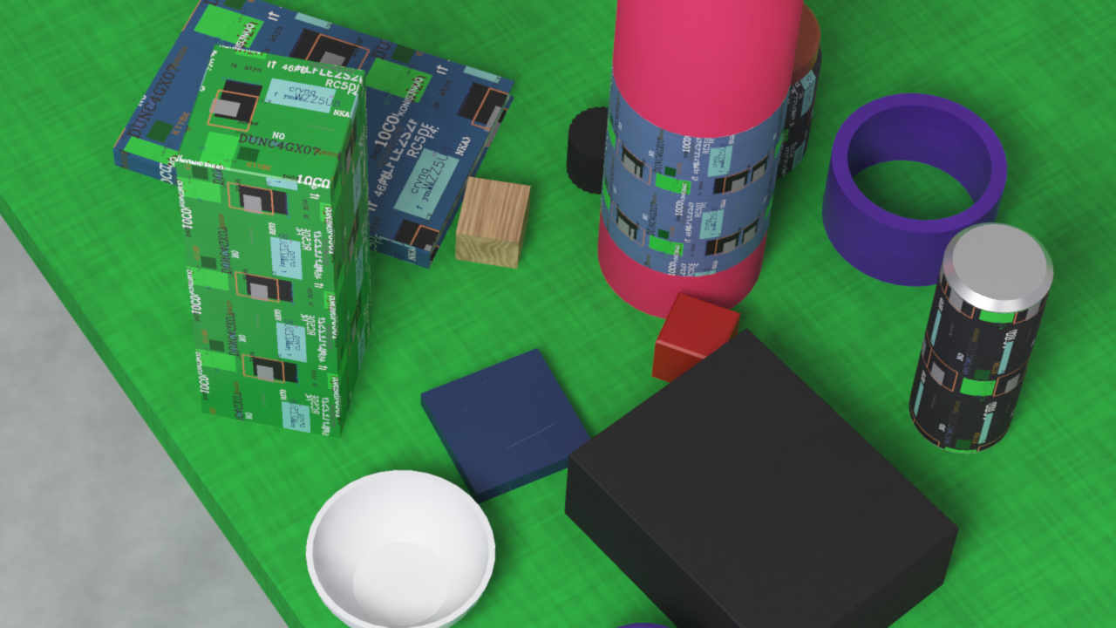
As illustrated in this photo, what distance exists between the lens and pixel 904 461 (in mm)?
1559

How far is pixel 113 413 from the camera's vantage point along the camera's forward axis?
2.413 metres

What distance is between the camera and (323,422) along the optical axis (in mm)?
1544

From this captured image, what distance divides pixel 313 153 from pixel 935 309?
0.319 meters

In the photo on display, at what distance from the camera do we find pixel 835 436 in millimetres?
1500

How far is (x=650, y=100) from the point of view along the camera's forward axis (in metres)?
1.467

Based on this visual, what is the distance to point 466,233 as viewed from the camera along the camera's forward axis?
63.04 inches

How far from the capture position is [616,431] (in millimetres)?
1497

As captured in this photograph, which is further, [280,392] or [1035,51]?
[1035,51]

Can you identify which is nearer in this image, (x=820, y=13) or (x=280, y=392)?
(x=280, y=392)

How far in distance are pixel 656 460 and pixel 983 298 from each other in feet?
0.577

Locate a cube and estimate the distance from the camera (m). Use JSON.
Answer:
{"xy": [690, 335], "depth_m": 1.557}

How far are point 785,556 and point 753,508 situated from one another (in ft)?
0.099

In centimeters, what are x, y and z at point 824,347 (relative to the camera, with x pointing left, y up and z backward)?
(-13.9, -1.7, -159.7)

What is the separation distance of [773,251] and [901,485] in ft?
0.635

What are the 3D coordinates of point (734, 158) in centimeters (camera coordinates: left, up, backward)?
(-8.6, 7.6, -149.4)

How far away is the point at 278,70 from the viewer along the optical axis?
4.652 ft

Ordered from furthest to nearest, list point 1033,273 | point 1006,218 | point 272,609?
point 272,609
point 1006,218
point 1033,273
